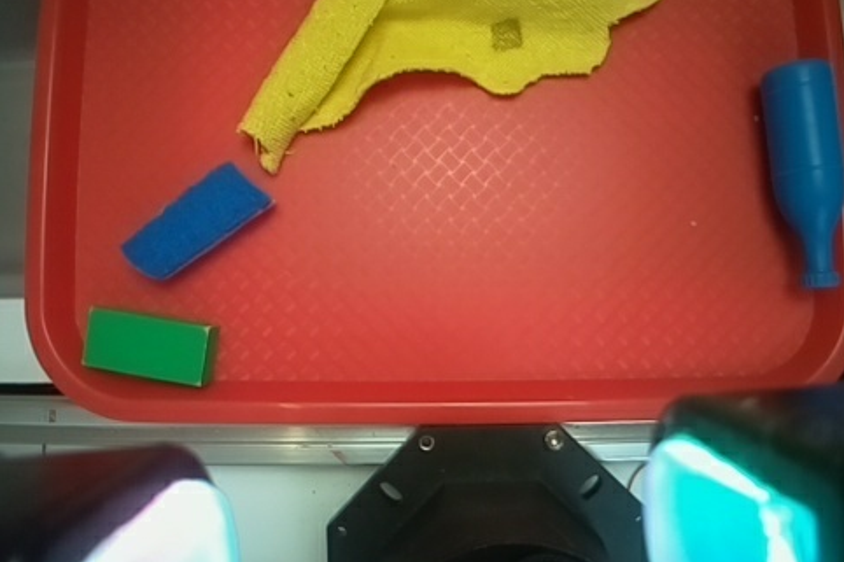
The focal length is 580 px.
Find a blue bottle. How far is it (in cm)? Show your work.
Pixel: (806, 165)
Endpoints: (794, 62), (822, 288)
Size in the image = sqrt((822 - 794)**2 + (288 - 62)**2) = 228 px
Physical size ~ 12.1 cm
Depth = focal length * physical size / size in the image = 580 * 12.1 / 228 = 30.8 cm
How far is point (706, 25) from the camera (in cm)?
32.5
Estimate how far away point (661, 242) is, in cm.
31.7
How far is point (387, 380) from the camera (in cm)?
30.9
